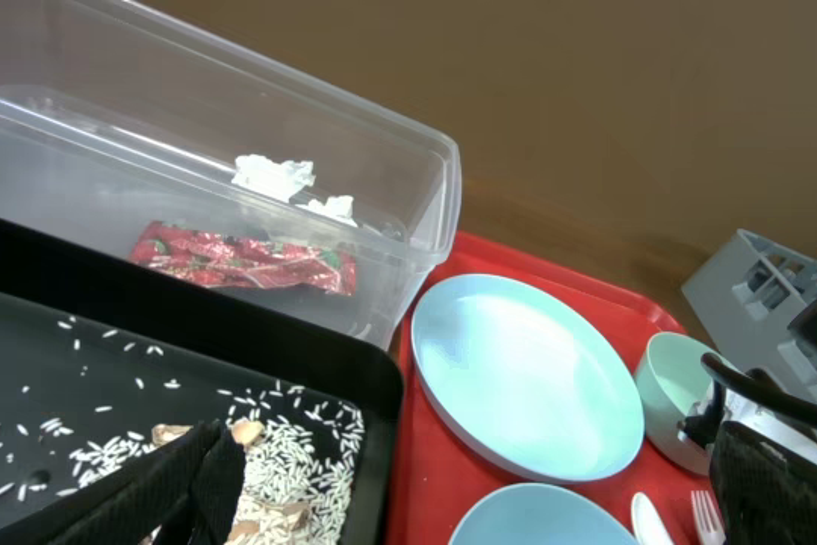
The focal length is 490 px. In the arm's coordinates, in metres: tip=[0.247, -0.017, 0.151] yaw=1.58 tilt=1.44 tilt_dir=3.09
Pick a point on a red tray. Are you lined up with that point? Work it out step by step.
Red tray: pixel (444, 477)
Spot straight below the gripper: below the picture
Error right in the picture ≈ 0.054 m
Error up in the picture ≈ 0.104 m
Picture right, in the arm's axes = (cos(yaw), sin(yaw)) = (cos(1.58), sin(1.58)) = (-0.009, 1.000)
Picture up, in the arm's axes = (-sin(yaw), cos(yaw)) = (-1.000, -0.009)
Move = error right × picture right + error up × picture up = 0.054 × (-0.009, 1.000) + 0.104 × (-1.000, -0.009) = (-0.104, 0.053) m
New position = tip + move = (0.247, -0.017) + (-0.104, 0.053) = (0.143, 0.036) m
Length of the move = √((-0.104)² + 0.053²) = 0.117 m
Lined up (within 0.02 m)? 0.117 ≥ 0.02, so no
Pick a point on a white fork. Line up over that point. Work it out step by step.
White fork: pixel (707, 516)
Spot straight below the gripper: below the picture
Error right in the picture ≈ 0.239 m
Error up in the picture ≈ 0.118 m
Picture right, in the arm's axes = (cos(yaw), sin(yaw)) = (cos(1.58), sin(1.58)) = (-0.009, 1.000)
Picture up, in the arm's axes = (-sin(yaw), cos(yaw)) = (-1.000, -0.009)
Move = error right × picture right + error up × picture up = 0.239 × (-0.009, 1.000) + 0.118 × (-1.000, -0.009) = (-0.120, 0.238) m
New position = tip + move = (0.247, -0.017) + (-0.120, 0.238) = (0.127, 0.221) m
Length of the move = √((-0.120)² + 0.238²) = 0.267 m
Lined up before moving (within 0.02 m)? 0.267 ≥ 0.02, so no
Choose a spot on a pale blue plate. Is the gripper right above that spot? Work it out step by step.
Pale blue plate: pixel (528, 385)
Spot straight below the gripper: below the picture
Error right in the picture ≈ 0.114 m
Error up in the picture ≈ 0.193 m
Picture right, in the arm's axes = (cos(yaw), sin(yaw)) = (cos(1.58), sin(1.58)) = (-0.009, 1.000)
Picture up, in the arm's axes = (-sin(yaw), cos(yaw)) = (-1.000, -0.009)
Move = error right × picture right + error up × picture up = 0.114 × (-0.009, 1.000) + 0.193 × (-1.000, -0.009) = (-0.194, 0.112) m
New position = tip + move = (0.247, -0.017) + (-0.194, 0.112) = (0.053, 0.095) m
Length of the move = √((-0.194)² + 0.112²) = 0.224 m
Lined up (within 0.02 m)? 0.224 ≥ 0.02, so no
